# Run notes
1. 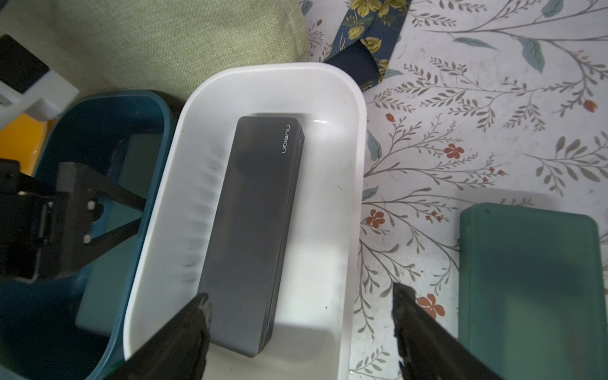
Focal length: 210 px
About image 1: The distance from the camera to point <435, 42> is 22.2 centimeters.
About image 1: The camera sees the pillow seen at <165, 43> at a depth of 16.9 centimeters.
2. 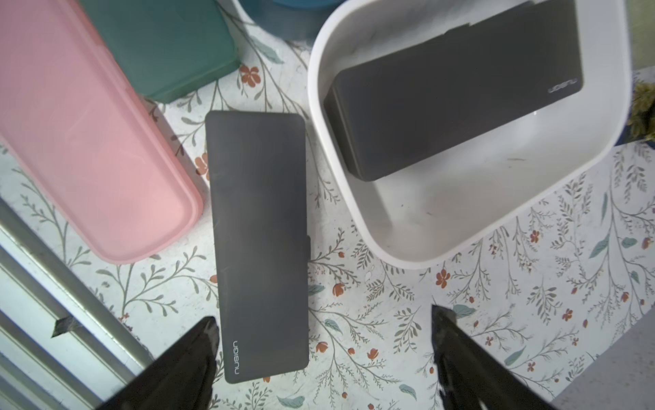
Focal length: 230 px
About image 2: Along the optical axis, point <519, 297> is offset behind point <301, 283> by 9.4 centimeters.
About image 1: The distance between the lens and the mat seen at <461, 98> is 20.3 centimeters.
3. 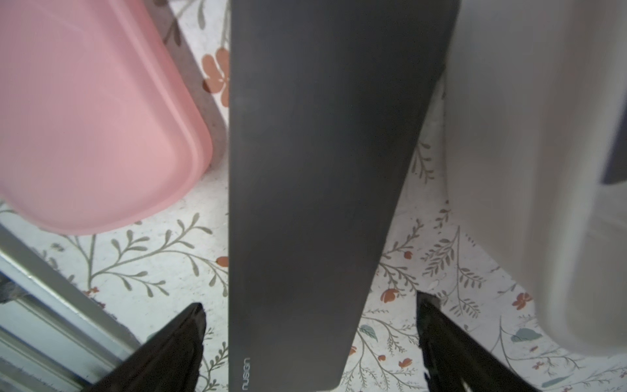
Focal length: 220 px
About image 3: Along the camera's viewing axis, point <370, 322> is 15.9 centimeters out.
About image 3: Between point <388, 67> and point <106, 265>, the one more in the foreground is point <388, 67>.
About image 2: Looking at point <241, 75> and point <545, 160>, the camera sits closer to point <241, 75>.
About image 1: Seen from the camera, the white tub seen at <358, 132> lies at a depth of 14.8 centimeters.
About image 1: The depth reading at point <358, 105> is 15.3 centimeters.
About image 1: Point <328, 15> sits 26.4 centimeters from the camera.
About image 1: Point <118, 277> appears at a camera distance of 21.4 centimeters.
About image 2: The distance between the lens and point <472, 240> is 16.6 centimeters.
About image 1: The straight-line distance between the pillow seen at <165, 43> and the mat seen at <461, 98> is 26.5 centimeters.
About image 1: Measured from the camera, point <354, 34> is 23.2 centimeters away.
